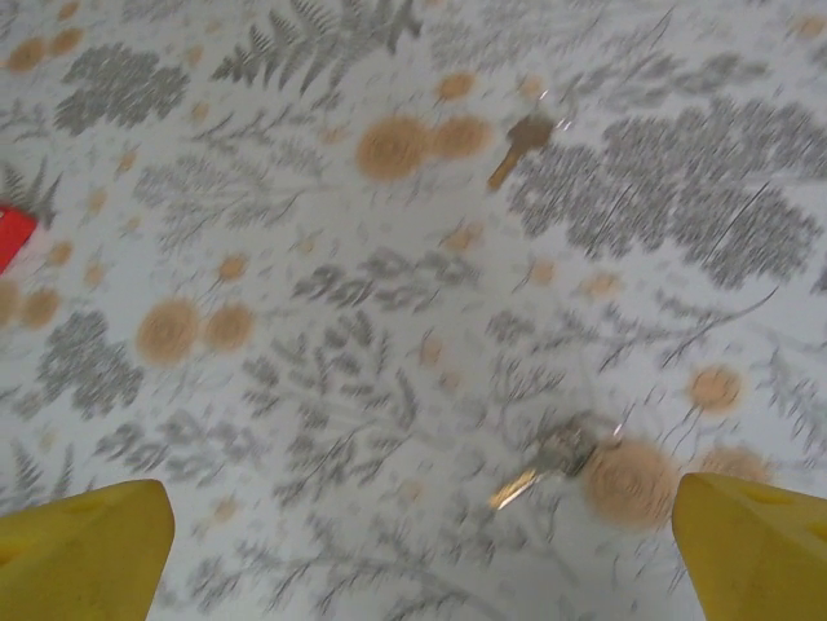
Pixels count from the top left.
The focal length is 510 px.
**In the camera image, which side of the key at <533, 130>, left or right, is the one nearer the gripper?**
left

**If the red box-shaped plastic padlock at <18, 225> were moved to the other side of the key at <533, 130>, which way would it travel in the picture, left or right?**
right

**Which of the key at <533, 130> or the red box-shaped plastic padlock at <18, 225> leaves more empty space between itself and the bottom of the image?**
the key

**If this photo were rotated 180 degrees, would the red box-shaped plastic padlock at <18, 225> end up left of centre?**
no

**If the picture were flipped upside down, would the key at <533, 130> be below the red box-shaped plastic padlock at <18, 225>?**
yes

